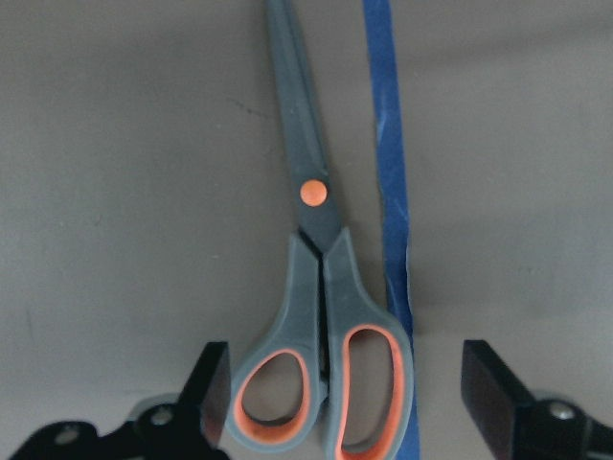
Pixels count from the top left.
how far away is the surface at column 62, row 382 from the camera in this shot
About 186 mm
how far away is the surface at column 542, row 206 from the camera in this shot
About 175 mm
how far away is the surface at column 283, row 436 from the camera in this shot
About 181 mm
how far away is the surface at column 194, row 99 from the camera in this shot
About 169 mm
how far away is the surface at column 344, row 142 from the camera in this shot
About 172 mm
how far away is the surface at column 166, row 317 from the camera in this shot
About 182 mm
